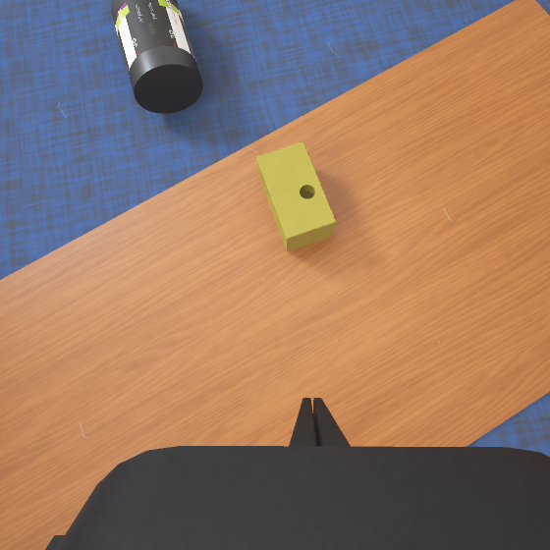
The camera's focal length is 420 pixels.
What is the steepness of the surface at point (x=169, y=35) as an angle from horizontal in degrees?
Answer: 30 degrees
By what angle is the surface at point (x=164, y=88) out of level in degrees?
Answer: 90 degrees
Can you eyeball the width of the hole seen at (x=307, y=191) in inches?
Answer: 0.4 in
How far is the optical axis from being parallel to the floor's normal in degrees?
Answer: 14 degrees
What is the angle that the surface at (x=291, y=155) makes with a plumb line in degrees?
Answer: 90 degrees
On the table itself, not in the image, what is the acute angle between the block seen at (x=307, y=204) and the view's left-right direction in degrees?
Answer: 71 degrees
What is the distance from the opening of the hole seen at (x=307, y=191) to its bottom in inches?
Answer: 0.4 in
